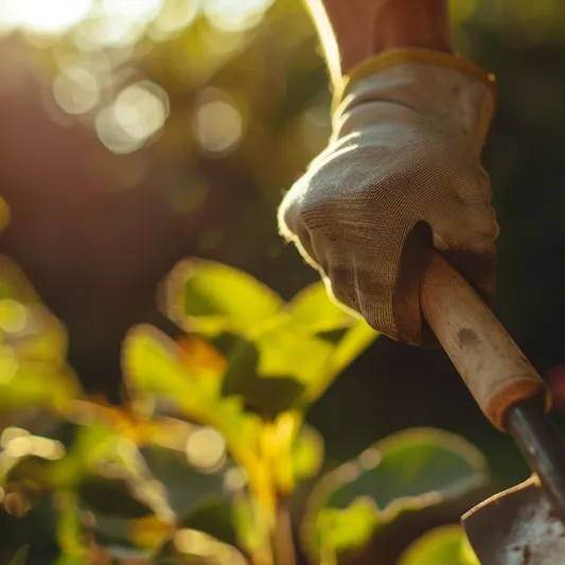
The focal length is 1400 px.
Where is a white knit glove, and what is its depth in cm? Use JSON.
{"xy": [400, 187], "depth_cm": 77.2}
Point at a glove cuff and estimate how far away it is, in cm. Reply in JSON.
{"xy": [418, 92], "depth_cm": 84.5}
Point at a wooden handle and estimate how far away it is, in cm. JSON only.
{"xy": [478, 342], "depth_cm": 73.6}
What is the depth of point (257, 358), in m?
0.90
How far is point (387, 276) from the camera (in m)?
0.77
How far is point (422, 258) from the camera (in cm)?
79.3
